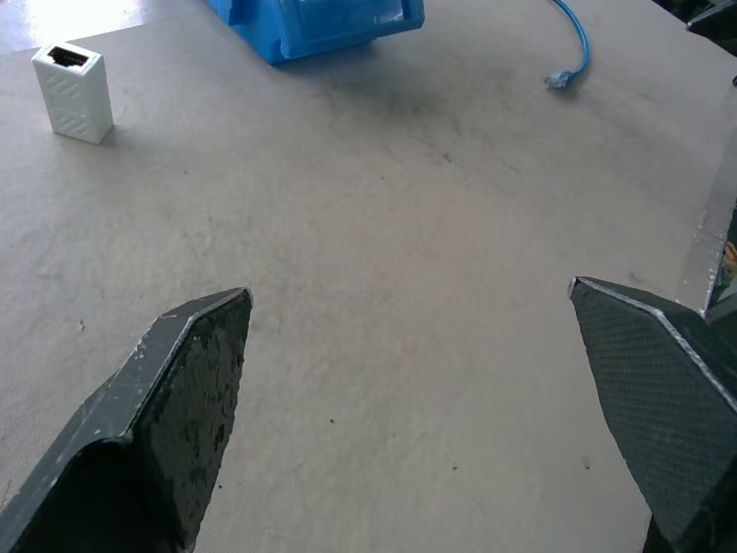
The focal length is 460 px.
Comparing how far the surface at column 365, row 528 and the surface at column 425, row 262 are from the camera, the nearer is the surface at column 365, row 528.
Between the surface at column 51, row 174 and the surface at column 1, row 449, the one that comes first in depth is the surface at column 1, row 449.
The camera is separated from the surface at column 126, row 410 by 59 mm.
